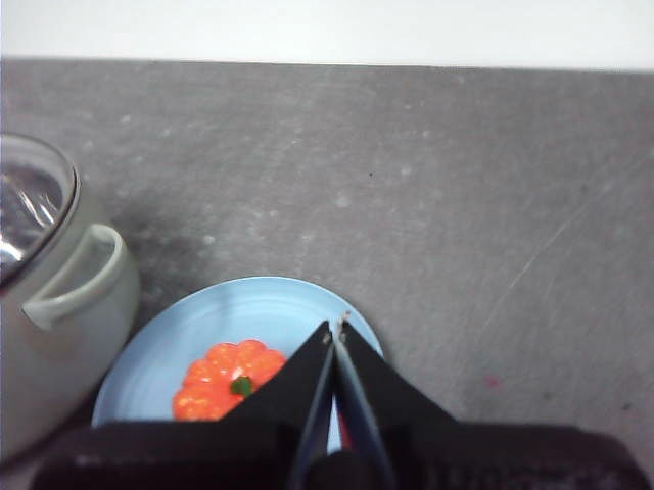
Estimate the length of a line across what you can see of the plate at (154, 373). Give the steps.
Actual size ≈ 18.4 cm
Edge pixels: (106, 378), (351, 305)
Size in the image = √((351 − 106)² + (378 − 305)²) = 256 px
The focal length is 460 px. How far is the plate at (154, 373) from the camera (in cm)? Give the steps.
Depth = focal length × actual size / size in the image = 460 × 18.4 / 256 = 33.1 cm
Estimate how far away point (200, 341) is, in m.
0.373
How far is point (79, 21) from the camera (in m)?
0.780
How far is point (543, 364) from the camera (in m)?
0.343
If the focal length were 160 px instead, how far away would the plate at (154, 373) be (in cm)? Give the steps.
Depth = focal length × actual size / size in the image = 160 × 18.4 / 256 = 11.5 cm
